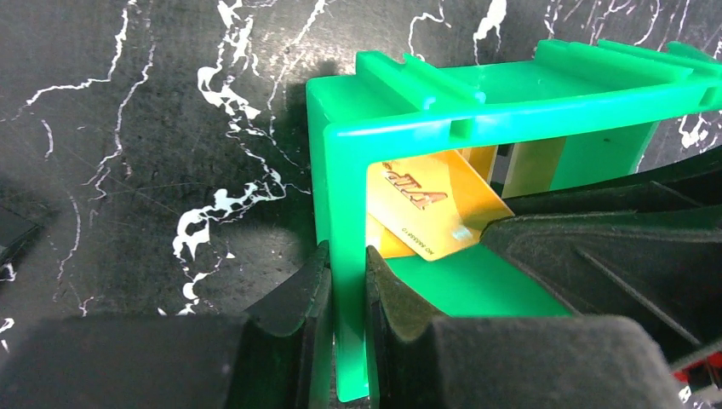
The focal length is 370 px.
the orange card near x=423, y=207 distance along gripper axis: 3.5 centimeters
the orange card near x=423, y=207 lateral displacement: right 3.6 centimeters
